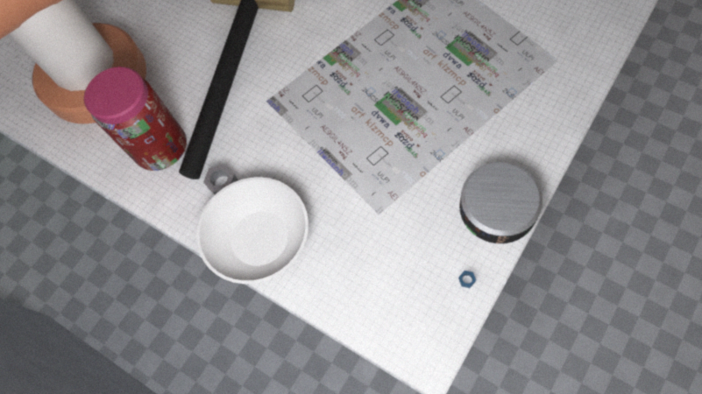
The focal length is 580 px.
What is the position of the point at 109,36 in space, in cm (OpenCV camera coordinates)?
(-30.7, -20.5, 75.3)

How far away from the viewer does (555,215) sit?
1.452 meters

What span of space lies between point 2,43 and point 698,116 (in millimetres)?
1563

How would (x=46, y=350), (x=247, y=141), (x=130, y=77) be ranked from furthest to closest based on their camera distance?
1. (x=46, y=350)
2. (x=247, y=141)
3. (x=130, y=77)

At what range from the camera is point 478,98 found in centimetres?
70.1

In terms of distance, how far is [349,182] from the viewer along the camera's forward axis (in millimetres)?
674

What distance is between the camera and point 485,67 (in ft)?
2.353

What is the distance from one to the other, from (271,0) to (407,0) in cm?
17.8

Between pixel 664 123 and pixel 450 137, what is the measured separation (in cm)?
110.4

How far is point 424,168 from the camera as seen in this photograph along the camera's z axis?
67.1 centimetres

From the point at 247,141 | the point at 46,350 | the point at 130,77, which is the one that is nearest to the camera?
the point at 130,77

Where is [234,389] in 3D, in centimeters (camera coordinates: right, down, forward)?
(-27.3, 45.1, 136.6)

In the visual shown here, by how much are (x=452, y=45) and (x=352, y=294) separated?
1.117ft

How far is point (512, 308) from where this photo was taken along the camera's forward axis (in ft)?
4.501

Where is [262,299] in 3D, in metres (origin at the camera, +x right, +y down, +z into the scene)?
(-0.219, 0.253, 1.446)

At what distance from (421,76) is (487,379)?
84.9 cm

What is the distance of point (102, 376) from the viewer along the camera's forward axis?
1199 mm

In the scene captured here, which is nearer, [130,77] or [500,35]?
[130,77]

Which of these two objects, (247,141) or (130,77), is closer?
(130,77)

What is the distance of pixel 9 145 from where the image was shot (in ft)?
5.601

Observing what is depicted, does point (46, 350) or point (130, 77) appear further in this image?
point (46, 350)

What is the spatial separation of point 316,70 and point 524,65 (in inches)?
10.14

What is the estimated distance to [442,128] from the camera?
690 mm
